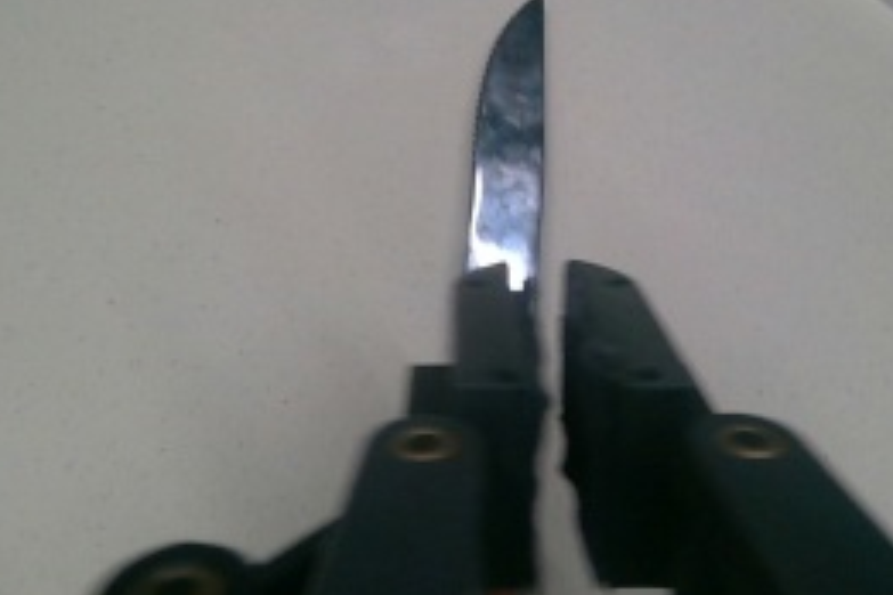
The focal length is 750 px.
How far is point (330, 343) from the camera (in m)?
0.14
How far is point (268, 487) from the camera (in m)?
0.12
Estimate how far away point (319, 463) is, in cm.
12.5
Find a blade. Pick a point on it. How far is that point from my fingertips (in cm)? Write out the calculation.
Where the fingertips would meet: pixel (533, 320), depth ≈ 11.2 cm
Blade: pixel (504, 241), depth ≈ 14.2 cm
Ahead = object depth - fingertip depth = 14.2 - 11.2 = 3.0 cm
Right of the fingertips ≈ -0.3 cm
Down from the fingertips ≈ -1.3 cm
Straight-line distance = √(ahead² + right² + down²) = √(3.0² + (-0.3)² + (-1.3)²) = 3.3 cm
